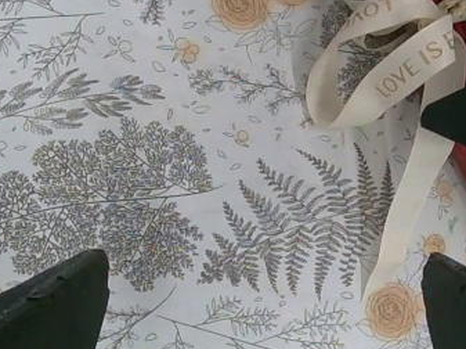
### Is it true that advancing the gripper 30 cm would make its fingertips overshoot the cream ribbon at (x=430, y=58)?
yep

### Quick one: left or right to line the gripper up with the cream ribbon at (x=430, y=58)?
right

